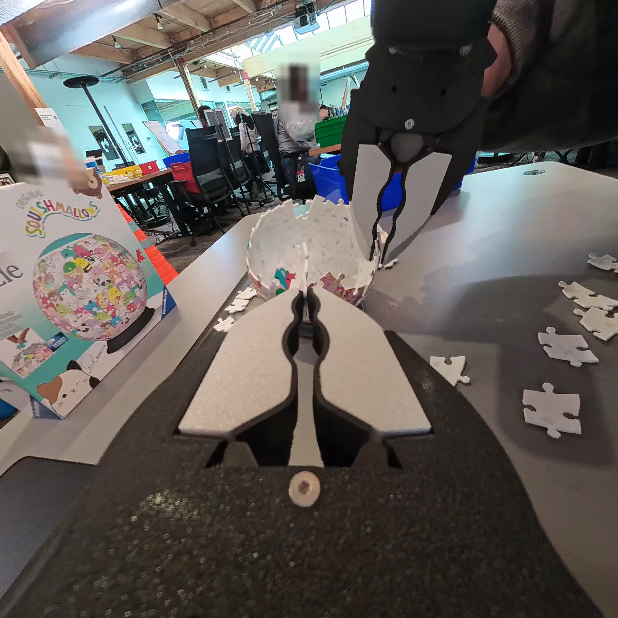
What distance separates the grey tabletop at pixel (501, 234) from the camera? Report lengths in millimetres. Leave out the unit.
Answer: 359
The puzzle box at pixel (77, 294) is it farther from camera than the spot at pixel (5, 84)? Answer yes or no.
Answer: no
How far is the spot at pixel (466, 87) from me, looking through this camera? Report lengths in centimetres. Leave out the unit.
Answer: 16
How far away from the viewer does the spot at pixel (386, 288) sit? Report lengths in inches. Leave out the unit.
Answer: 12
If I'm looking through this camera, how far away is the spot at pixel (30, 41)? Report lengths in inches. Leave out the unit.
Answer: 139
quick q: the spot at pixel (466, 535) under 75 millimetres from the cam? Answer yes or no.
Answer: yes
